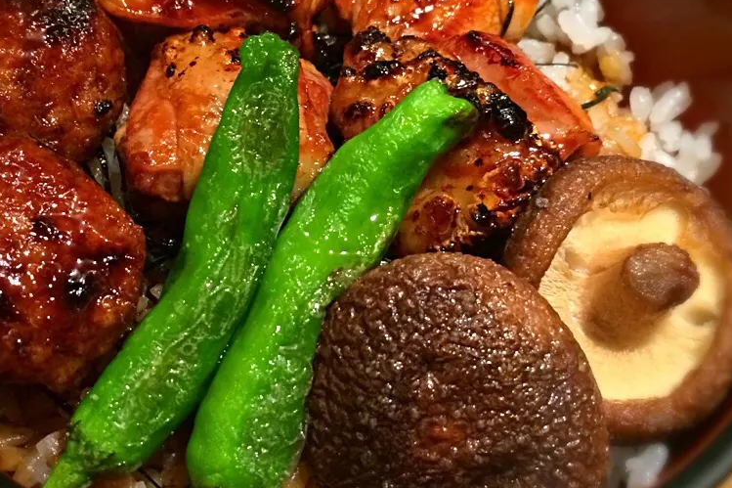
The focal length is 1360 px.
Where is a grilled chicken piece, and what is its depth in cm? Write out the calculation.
Location: (488, 153)
Endpoints: (353, 39), (535, 188)
Size in pixels = sqrt((535 - 353)^2 + (188 - 39)^2) = 235 px
Actual size ≈ 3.8 cm
Distance from the camera = focal length * actual size / size in pixels = 1360 * 3.8 / 235 = 22.0 cm
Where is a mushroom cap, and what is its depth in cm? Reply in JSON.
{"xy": [453, 415], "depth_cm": 19.3}
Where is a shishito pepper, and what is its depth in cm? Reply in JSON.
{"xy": [296, 308], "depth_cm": 20.8}
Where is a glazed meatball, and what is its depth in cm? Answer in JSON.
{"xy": [8, 270], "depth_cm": 20.3}
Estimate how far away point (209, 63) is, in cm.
22.8
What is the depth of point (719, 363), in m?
0.207
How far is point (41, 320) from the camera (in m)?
0.202
